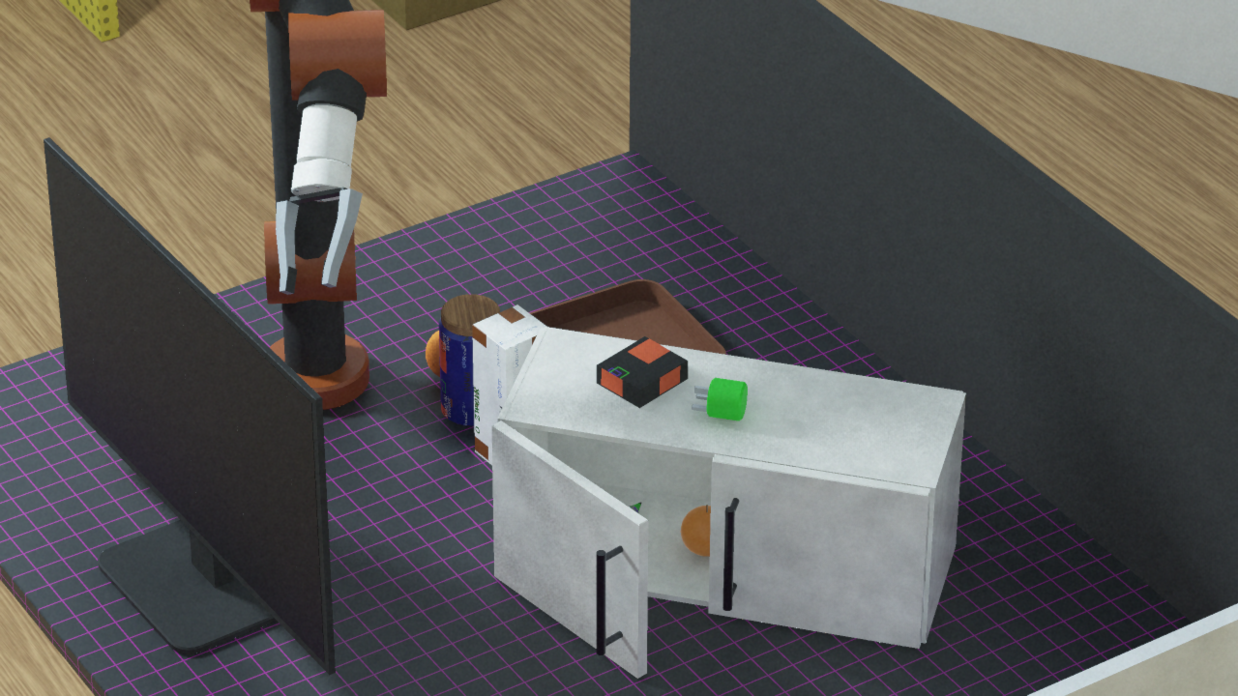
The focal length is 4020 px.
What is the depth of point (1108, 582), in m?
4.691
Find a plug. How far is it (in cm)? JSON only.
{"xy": [722, 398], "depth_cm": 454.5}
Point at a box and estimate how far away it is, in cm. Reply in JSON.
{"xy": [642, 371], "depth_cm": 460.0}
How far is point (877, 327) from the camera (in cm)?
503.4
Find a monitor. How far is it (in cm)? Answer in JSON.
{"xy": [191, 433], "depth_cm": 453.2}
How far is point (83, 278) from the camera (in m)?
4.657
